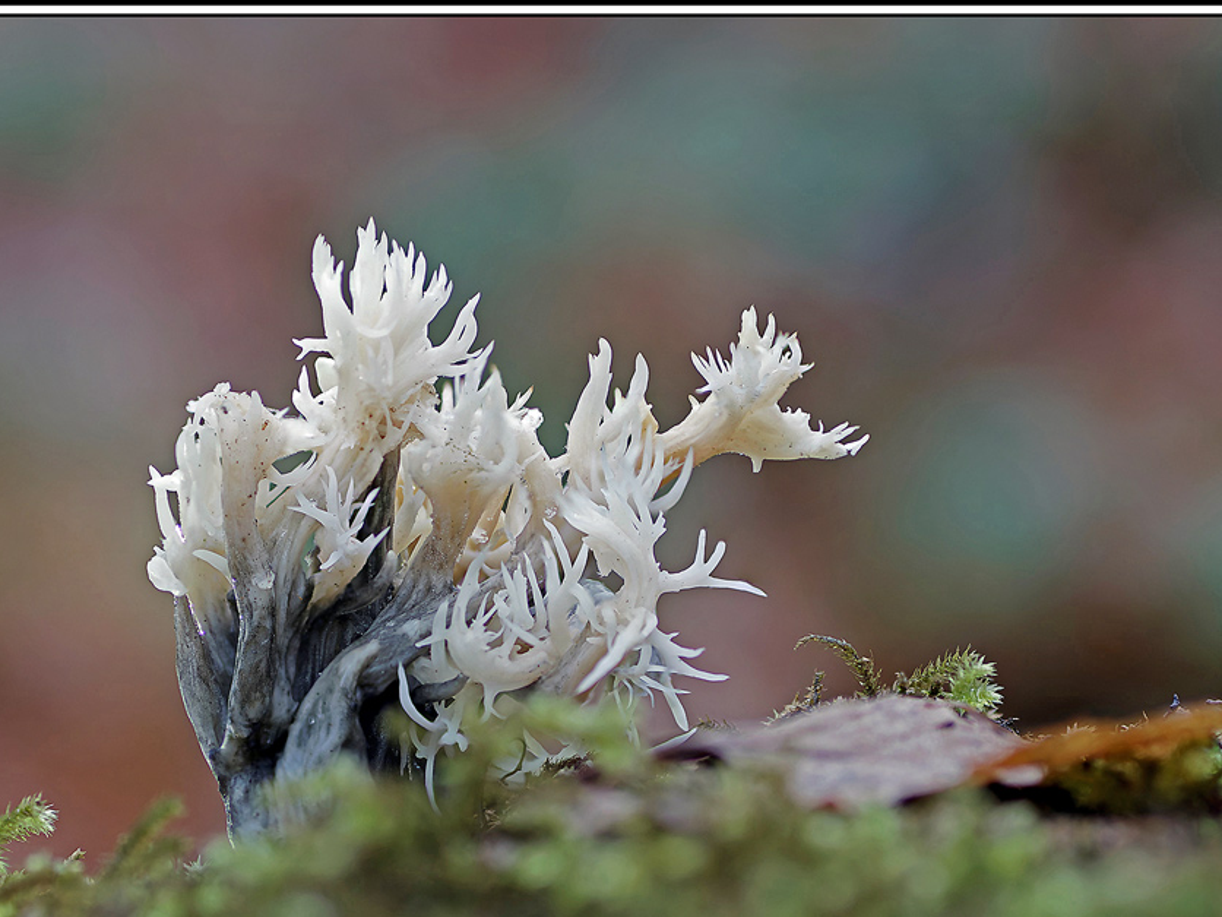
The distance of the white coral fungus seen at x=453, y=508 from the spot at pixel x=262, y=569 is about 1.6 cm.
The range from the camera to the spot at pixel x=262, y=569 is 10.5 cm.
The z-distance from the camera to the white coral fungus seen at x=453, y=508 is 10.9 cm.
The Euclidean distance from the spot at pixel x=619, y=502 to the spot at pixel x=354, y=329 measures 2.5 cm.
